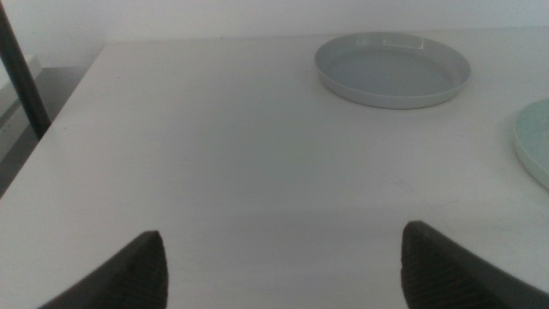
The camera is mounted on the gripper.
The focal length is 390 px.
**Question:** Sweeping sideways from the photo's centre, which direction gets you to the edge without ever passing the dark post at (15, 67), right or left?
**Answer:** right

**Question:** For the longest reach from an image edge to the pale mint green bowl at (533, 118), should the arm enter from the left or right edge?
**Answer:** left

